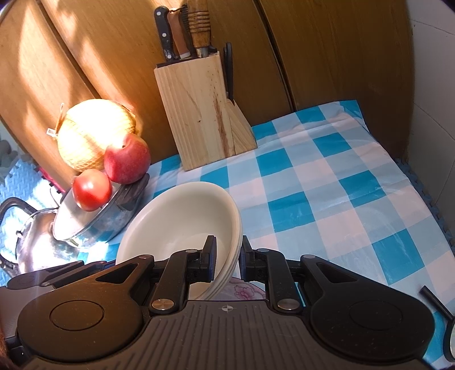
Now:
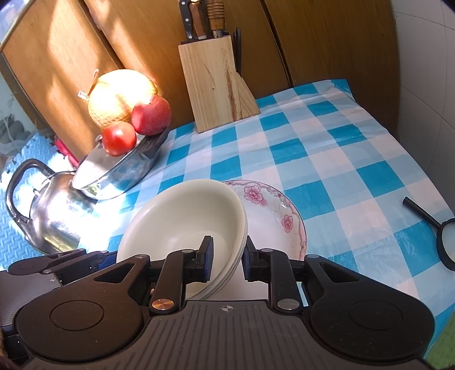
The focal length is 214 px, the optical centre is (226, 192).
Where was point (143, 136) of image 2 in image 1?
[119, 184]
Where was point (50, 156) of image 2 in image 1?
[34, 184]
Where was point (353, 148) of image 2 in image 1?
[370, 209]
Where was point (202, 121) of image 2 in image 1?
[188, 159]
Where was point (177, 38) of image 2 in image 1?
[155, 57]
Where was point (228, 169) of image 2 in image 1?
hidden
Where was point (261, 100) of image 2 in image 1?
[258, 128]
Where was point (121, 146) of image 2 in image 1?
[93, 202]
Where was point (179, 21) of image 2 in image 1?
[155, 36]
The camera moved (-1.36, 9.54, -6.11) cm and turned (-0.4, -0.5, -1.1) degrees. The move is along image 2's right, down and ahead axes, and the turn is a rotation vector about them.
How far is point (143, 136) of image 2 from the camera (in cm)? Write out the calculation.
Match in image 1: (119, 184)
Lens distortion: too large to triangulate
Depth ≈ 40.5 cm
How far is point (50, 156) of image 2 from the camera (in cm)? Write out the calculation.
Match in image 1: (34, 184)
Lens distortion: too large to triangulate
Depth ≈ 64.0 cm
